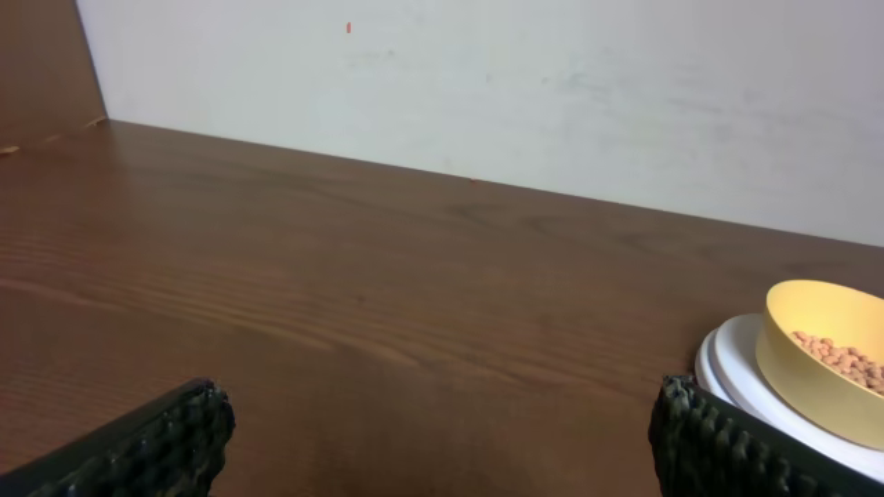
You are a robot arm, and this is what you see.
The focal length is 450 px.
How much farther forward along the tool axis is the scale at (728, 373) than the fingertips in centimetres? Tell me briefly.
Something like 16.4cm.
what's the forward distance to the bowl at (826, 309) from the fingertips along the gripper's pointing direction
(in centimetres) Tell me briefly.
Something like 20.0cm.
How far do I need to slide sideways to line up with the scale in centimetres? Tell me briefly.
Looks like 19.3cm to the right.
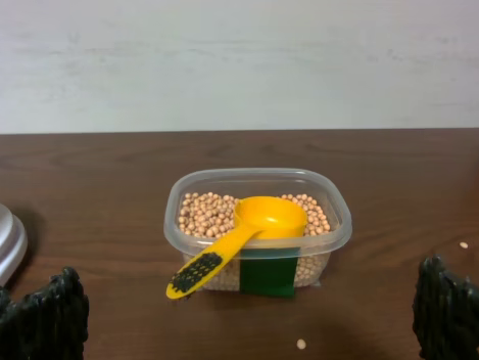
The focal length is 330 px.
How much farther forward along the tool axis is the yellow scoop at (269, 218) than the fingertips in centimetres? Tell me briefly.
Something like 18.8cm.
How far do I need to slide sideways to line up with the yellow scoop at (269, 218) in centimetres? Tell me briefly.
Looks like 2.3cm to the right.
